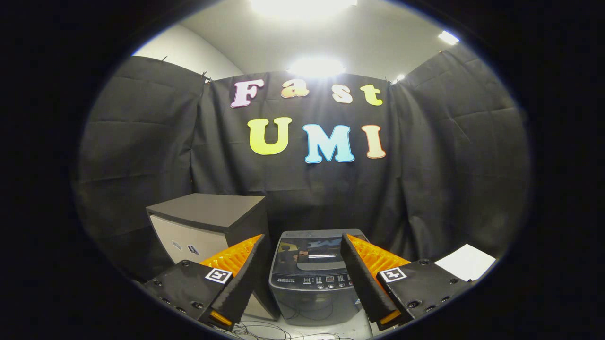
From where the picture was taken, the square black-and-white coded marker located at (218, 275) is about 0.060 metres away.
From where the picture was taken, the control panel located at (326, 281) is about 0.375 metres away.
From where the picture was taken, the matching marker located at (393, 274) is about 0.061 metres away.
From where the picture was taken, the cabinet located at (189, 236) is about 0.311 metres away.
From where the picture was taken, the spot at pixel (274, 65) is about 1.715 metres away.
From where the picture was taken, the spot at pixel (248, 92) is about 1.031 metres away.
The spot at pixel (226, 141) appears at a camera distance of 0.982 metres.
